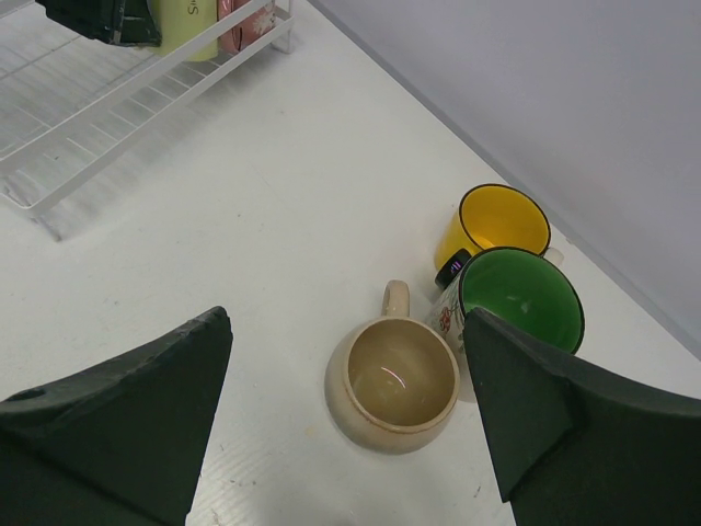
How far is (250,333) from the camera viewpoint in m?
0.392

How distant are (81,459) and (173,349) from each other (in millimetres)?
37

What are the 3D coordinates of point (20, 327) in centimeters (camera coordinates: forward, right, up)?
(36.5, -28.7, -5.3)

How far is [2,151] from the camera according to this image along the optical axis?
44.9 cm

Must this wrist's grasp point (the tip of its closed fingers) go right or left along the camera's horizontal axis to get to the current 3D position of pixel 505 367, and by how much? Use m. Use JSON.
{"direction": "right", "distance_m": 0.041}

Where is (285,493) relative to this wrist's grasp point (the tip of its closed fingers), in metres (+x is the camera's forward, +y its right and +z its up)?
(0.183, -0.051, -0.161)

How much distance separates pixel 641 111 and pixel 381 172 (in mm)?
270

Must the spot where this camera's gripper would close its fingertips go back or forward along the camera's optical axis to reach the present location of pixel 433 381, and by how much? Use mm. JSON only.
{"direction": "forward", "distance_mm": 187}

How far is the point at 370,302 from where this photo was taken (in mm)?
426

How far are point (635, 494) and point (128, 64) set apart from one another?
0.651 meters

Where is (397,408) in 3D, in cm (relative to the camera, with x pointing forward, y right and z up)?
(36.4, 3.8, -12.2)

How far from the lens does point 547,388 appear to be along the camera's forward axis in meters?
0.088

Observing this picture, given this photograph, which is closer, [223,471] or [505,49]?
[223,471]

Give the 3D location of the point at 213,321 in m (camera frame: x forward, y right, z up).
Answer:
(0.130, -0.043, -0.017)

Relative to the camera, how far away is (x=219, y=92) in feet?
1.778

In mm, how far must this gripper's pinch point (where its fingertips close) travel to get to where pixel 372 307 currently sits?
276

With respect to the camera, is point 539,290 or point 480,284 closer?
point 539,290

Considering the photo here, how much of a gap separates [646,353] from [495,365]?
42.6cm

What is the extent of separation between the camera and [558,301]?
34.6 centimetres

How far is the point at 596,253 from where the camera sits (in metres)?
0.517

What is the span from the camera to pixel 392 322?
0.332 meters

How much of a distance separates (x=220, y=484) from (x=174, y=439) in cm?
26.7

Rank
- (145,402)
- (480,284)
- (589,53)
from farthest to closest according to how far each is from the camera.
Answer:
(589,53)
(480,284)
(145,402)

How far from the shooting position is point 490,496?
35.2 cm

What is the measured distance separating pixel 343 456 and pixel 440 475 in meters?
0.084

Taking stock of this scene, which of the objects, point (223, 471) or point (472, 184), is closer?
point (223, 471)

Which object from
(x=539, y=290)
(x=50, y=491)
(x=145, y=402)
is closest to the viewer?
(x=50, y=491)
